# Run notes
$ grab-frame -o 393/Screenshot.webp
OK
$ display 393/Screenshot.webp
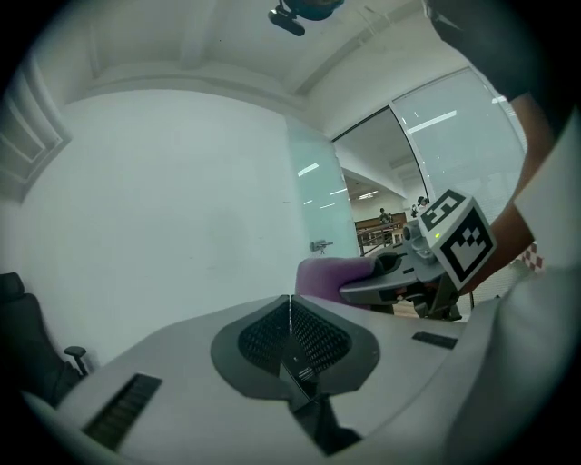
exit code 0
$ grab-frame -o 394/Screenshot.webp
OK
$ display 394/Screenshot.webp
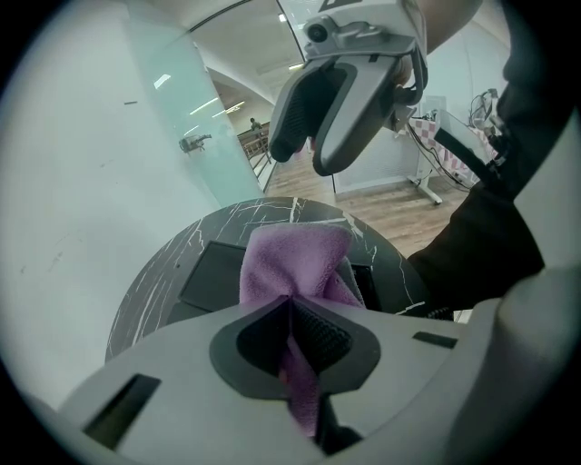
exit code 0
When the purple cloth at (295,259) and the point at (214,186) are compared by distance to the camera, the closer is the purple cloth at (295,259).
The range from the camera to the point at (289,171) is 2.68 metres.
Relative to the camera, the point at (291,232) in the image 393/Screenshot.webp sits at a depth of 1.15 metres.
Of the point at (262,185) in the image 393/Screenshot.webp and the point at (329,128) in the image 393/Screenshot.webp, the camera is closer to the point at (262,185) in the image 393/Screenshot.webp.
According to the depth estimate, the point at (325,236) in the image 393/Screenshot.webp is 1.27 metres from the camera.
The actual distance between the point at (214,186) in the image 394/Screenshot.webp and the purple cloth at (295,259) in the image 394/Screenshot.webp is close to 0.82 metres.
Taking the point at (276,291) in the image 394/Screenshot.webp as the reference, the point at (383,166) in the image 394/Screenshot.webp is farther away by 1.18 metres.
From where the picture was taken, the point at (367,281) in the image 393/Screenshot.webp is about 0.15 metres away.
